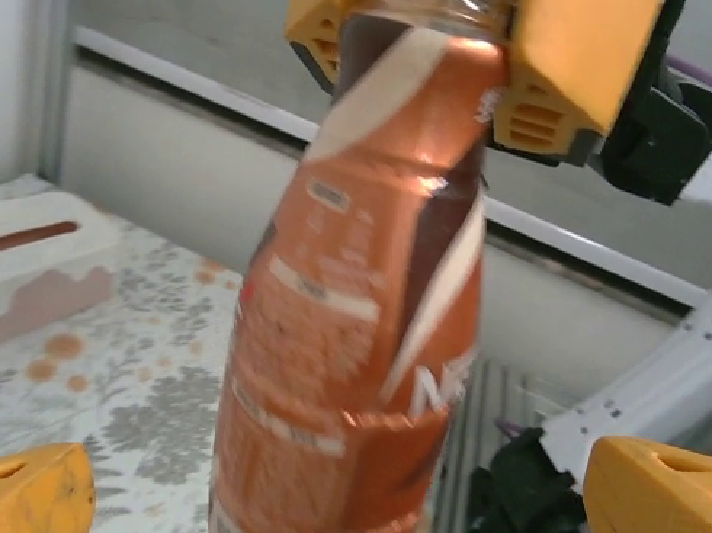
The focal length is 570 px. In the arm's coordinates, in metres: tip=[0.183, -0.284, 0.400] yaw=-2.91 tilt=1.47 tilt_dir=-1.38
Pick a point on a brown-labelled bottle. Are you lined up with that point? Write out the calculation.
Brown-labelled bottle: pixel (353, 350)
Going straight down, the gripper lands: below the image
Gap right in the image ≈ 0.002 m
Gap up in the image ≈ 0.024 m
Image right, in the arm's axes = (cos(yaw), sin(yaw)) = (cos(-2.91), sin(-2.91)) = (-0.973, -0.230)
Image up, in the arm's axes = (-sin(yaw), cos(yaw)) = (0.230, -0.973)
Move = gap right · image right + gap up · image up = 0.002 · (-0.973, -0.230) + 0.024 · (0.230, -0.973) = (0.004, -0.024) m
Target = tip + move = (0.183, -0.284) + (0.004, -0.024) = (0.187, -0.308) m
Length of the move = √(0.004² + (-0.024)²) = 0.024 m
Lined up (within 0.02 m)? 0.024 ≥ 0.02, so no
